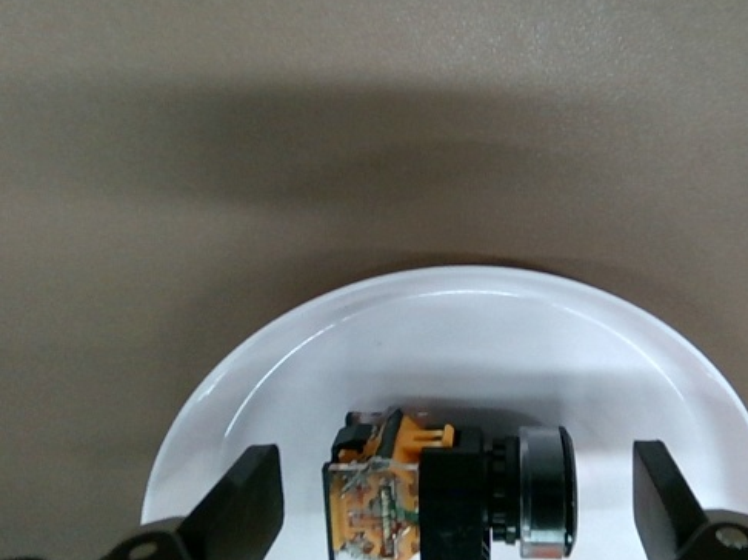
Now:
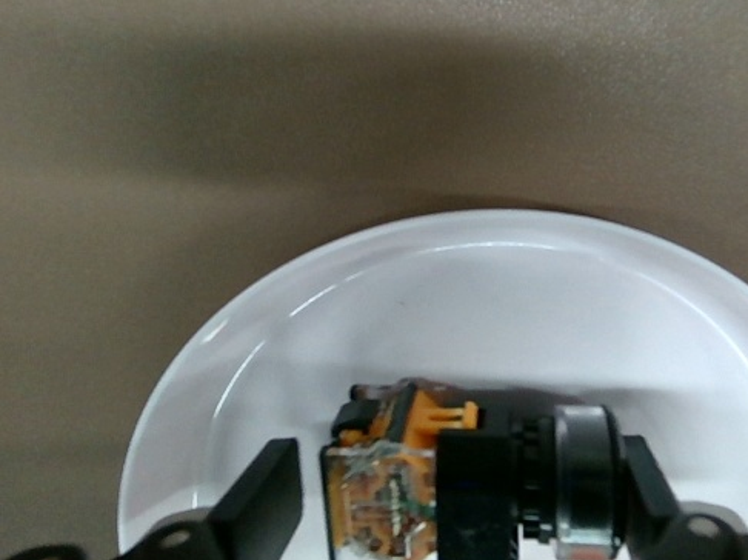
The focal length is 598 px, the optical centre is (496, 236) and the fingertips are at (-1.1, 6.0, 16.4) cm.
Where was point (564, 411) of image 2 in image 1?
[526, 432]
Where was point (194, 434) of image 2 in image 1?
[210, 452]
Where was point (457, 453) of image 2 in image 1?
[437, 467]
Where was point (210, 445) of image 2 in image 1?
[223, 462]
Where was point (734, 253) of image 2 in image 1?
[658, 293]
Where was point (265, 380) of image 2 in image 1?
[272, 405]
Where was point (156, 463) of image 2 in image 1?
[178, 477]
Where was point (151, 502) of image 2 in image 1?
[173, 511]
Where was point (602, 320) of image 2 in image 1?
[553, 353]
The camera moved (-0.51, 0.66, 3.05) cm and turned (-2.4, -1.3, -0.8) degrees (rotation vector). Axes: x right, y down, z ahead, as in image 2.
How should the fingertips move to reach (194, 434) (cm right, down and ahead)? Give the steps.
In image 1: (210, 452)
Lens distortion: small
With the camera's turn undone = (210, 452) rotated by (2.4, 1.3, 0.8) degrees = (228, 418)
Parallax in x = 228 - 194 = 34 px
Pixels from centre = 228 - 496 = -268 px
Depth = (focal length × move right - pixels from centre × move ahead) / parallax = (598 × (-0.51) - (-268) × 3.05) / 34 = (-304.98 - (-817.4)) / 34 = 512.42 / 34 = 15.1 cm
Right of the camera = (x - centre x) × depth / focal length = (194 - 496) × 15.1 / 598 = -7.6 cm
Down from the camera = (y - centre y) × depth / focal length = (434 - 236) × 15.1 / 598 = 5.0 cm
From the fingertips = (right, down, depth) - fingertips = (-7.6, 5.0, 15.1) - (-1.1, 6.0, 16.4) = (-6.5, -1.0, -1.3) cm
Between the fingers? no
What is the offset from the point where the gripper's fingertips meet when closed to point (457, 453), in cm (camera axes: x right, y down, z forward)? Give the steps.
In image 1: (437, 467)
Lens distortion: small, but the parallax is too slight for a reliable depth
Depth by eye ≈ 13.1 cm
Right of the camera = (x - centre x) × depth / focal length = (457 - 496) × 13.1 / 598 = -0.9 cm
Down from the camera = (y - centre y) × depth / focal length = (453 - 236) × 13.1 / 598 = 4.8 cm
From the fingertips = (right, down, depth) - fingertips = (-0.9, 4.8, 13.1) - (-1.1, 6.0, 16.4) = (0.2, -1.2, -3.3) cm
Between the fingers? maybe
